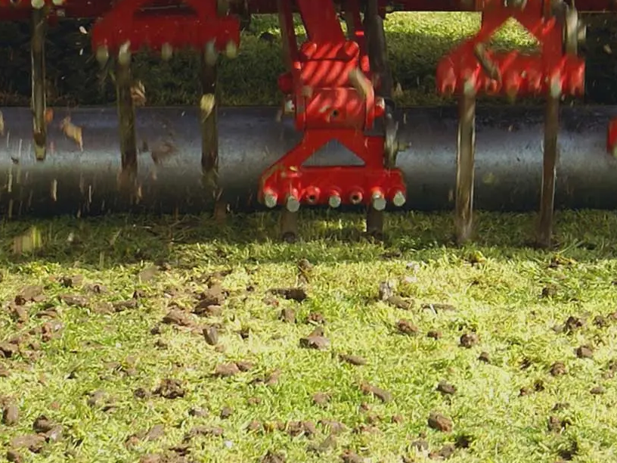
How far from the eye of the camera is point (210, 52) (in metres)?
6.66

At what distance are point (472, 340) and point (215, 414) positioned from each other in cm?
98

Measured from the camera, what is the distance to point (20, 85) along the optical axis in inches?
324

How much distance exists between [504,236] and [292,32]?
1103 mm

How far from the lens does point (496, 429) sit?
18.0 feet

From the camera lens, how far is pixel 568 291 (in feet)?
21.3

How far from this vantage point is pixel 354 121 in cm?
668

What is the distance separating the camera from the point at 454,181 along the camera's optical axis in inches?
275

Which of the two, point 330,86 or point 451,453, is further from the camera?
point 330,86

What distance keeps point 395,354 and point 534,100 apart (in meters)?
2.18

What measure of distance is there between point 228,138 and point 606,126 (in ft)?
4.70

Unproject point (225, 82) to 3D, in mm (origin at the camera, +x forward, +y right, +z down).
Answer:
(8712, -388, -696)

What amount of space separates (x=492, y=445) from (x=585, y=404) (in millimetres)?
409

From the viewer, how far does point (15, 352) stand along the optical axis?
5.94 metres

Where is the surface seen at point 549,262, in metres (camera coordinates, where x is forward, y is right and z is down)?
(6.74, 0.87, 0.11)

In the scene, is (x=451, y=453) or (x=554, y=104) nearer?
(x=451, y=453)

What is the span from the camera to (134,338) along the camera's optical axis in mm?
6090

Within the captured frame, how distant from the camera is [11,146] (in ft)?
22.8

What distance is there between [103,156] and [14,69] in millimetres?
1406

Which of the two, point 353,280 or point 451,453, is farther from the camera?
point 353,280

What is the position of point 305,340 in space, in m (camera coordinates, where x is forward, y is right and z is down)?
(6.06, -0.01, 0.35)
